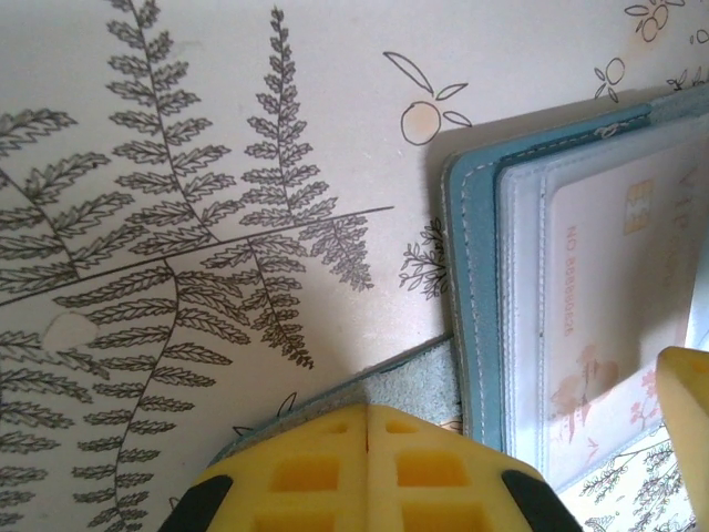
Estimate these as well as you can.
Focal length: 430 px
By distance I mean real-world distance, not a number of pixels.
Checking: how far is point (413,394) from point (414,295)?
1 inch
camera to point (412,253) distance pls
3 inches
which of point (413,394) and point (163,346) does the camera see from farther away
Point (413,394)
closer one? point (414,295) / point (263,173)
Point (263,173)
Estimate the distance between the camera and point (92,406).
3 inches
